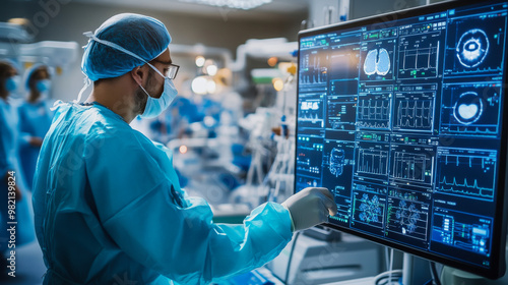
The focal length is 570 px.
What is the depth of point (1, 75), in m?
3.295
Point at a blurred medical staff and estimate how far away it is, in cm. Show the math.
Position in the image: (35, 117)
Opposite edges: (28, 188), (40, 65)
Apparent size = √((40 − 28)² + (188 − 65)²) = 124 px
True size ≈ 83.7 cm
Depth = focal length × true size / apparent size = 570 × 83.7 / 124 = 384.8 cm
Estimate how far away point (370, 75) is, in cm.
134.3
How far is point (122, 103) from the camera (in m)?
1.390
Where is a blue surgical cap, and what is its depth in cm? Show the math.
Position in the image: (127, 39)
Opposite edges: (81, 67), (164, 25)
Apparent size = √((164 − 81)² + (67 − 25)²) = 93 px
True size ≈ 22.9 cm
Depth = focal length × true size / apparent size = 570 × 22.9 / 93 = 140.4 cm
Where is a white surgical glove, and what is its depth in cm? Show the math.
Position in the image: (310, 208)
Opposite edges: (291, 214), (332, 200)
Apparent size = √((332 − 291)² + (214 − 200)²) = 43 px
True size ≈ 10.5 cm
Depth = focal length × true size / apparent size = 570 × 10.5 / 43 = 139.2 cm
